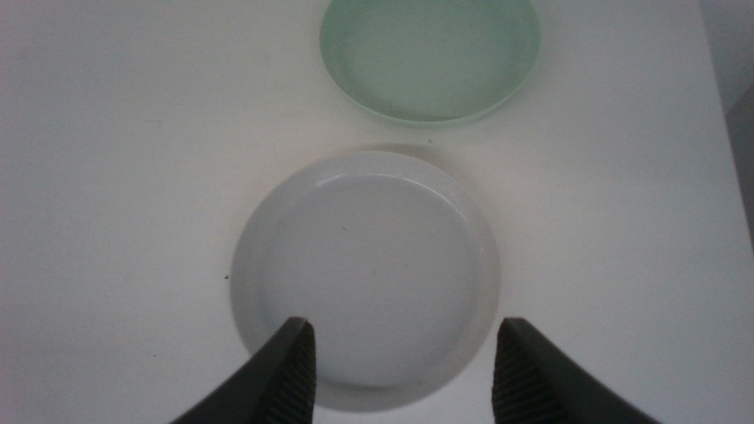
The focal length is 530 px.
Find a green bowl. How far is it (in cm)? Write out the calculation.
Location: (430, 53)
Edge pixels: (325, 63), (533, 63)
Span in pixels = 533 - 325 = 208 px
Physical span ≈ 17.0 cm
Depth = focal length * physical span / span in pixels = 530 * 17.0 / 208 = 43.3 cm
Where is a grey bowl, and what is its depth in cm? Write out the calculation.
Location: (364, 277)
Edge pixels: (263, 200), (472, 355)
Span in pixels = sqrt((472 - 263)^2 + (355 - 200)^2) = 260 px
Physical span ≈ 18.5 cm
Depth = focal length * physical span / span in pixels = 530 * 18.5 / 260 = 37.7 cm
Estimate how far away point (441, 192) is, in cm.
39.3
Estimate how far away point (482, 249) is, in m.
0.374
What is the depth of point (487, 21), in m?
0.465
